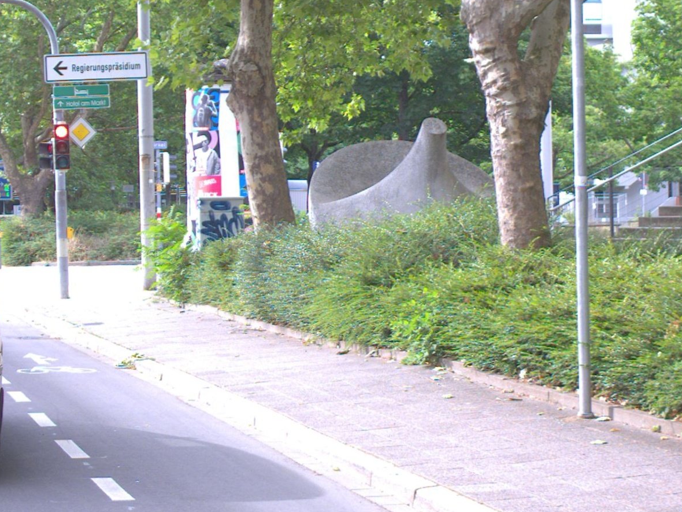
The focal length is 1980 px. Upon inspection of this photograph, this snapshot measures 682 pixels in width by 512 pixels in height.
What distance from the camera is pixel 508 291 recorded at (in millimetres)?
16105

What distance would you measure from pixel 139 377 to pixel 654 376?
728 centimetres

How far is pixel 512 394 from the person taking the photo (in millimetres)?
14957

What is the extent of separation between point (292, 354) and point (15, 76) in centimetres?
4237

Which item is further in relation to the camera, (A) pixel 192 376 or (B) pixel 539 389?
(A) pixel 192 376

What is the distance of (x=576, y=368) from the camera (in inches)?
562

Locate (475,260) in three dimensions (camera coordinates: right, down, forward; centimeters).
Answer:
(130, 4, 1928)

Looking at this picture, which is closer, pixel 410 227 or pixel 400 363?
pixel 400 363

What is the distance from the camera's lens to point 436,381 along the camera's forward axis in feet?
52.7

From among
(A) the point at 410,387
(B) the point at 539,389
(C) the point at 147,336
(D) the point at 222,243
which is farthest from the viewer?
(D) the point at 222,243

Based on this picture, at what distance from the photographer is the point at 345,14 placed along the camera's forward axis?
2778 cm

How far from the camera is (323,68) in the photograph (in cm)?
2984

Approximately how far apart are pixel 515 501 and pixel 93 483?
275cm

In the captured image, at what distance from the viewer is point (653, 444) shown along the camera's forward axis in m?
12.0

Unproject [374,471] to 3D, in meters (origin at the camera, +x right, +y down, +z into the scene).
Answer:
(0.20, 1.25, 11.63)

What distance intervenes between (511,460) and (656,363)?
5.57 feet

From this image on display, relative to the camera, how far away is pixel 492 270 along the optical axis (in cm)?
1663

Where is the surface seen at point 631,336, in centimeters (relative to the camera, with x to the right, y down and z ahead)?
(198, 54, 1354)

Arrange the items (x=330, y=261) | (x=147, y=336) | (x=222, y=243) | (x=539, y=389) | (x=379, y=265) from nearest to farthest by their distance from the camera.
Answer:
1. (x=539, y=389)
2. (x=379, y=265)
3. (x=330, y=261)
4. (x=147, y=336)
5. (x=222, y=243)

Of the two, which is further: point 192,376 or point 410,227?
point 410,227

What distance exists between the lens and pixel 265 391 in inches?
635

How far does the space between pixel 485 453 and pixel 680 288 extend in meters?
2.12

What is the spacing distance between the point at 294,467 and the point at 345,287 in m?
7.12
